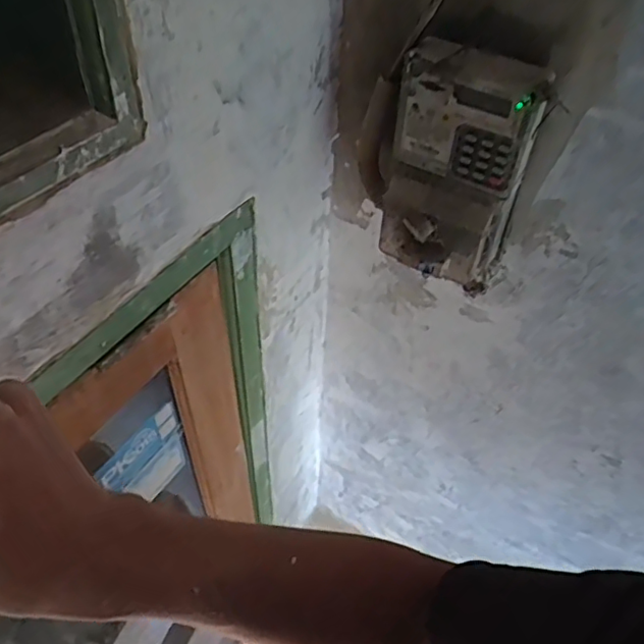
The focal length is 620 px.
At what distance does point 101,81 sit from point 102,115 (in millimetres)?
20

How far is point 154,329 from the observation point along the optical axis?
0.495m

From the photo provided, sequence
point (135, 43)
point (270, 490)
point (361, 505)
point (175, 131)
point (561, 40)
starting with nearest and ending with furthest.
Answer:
point (135, 43) → point (175, 131) → point (561, 40) → point (270, 490) → point (361, 505)

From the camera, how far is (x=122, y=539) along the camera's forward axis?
0.850 feet

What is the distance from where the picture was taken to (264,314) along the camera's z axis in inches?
26.00

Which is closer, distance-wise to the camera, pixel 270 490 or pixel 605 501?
pixel 605 501

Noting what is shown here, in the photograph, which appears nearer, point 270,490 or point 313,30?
point 313,30

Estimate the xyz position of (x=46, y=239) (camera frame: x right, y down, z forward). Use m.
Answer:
(-0.161, -0.048, 0.359)

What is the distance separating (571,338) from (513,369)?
0.282ft

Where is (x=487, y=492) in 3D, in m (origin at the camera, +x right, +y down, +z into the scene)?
(0.237, 0.244, 0.882)

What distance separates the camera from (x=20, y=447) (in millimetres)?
224

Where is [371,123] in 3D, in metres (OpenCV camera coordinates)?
(0.044, -0.177, 0.550)

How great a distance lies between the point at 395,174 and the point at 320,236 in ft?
0.538

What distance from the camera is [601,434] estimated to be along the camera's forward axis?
0.694 meters

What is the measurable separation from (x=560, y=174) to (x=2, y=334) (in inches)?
17.28

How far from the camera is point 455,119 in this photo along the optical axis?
48.7cm

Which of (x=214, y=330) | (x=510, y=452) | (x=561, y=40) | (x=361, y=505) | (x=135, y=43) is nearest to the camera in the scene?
(x=135, y=43)

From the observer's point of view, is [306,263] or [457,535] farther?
[457,535]

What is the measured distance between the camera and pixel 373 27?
1.706 ft

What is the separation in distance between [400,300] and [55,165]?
452 millimetres

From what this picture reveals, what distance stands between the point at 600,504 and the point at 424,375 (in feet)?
0.888

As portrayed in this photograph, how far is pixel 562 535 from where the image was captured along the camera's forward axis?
852 mm

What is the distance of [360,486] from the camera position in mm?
1083
